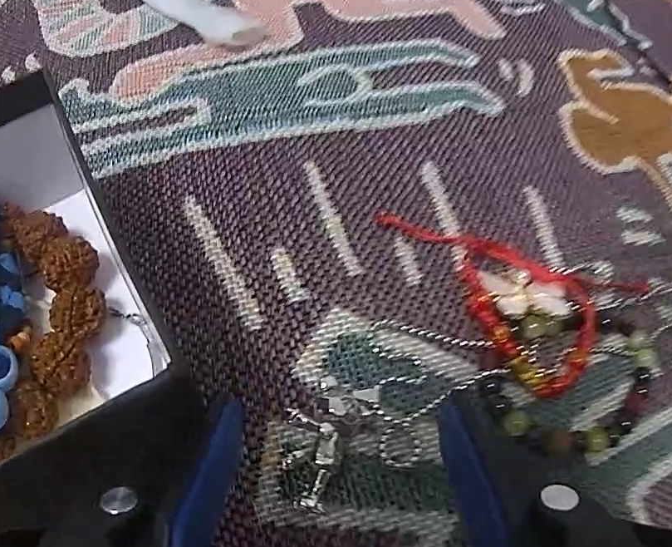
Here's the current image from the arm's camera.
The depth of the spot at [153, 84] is 222 mm.
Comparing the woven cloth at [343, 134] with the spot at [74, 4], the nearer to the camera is the woven cloth at [343, 134].
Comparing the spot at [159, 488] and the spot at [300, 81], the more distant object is the spot at [300, 81].
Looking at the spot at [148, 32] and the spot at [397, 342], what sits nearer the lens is the spot at [397, 342].
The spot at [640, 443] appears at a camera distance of 151 mm.
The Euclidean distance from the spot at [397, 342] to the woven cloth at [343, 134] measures 98 mm.
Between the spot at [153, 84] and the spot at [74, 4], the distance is 114 mm.
